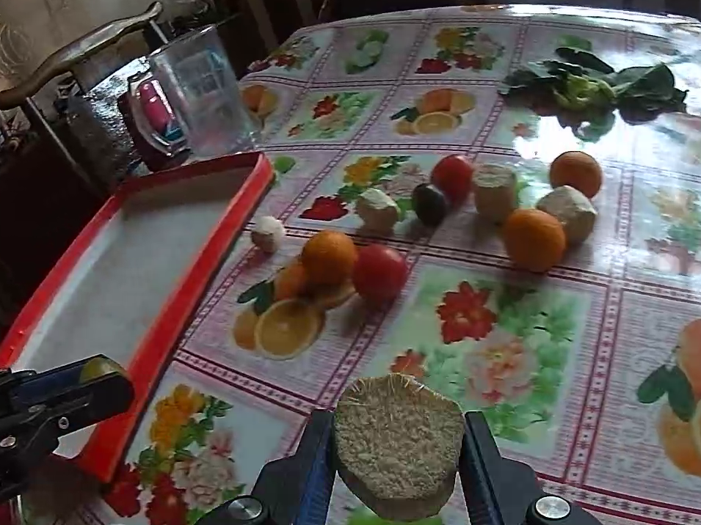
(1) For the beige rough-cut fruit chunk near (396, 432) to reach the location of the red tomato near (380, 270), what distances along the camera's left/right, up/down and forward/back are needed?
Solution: Left by 8 mm, up by 49 mm, forward by 142 mm.
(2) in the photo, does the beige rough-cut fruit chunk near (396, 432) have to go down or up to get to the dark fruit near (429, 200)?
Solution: Up.
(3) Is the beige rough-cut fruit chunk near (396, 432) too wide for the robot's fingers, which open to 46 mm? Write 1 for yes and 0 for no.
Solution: 0
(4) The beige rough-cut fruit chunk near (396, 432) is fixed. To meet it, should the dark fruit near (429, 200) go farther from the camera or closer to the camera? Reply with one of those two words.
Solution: Closer.
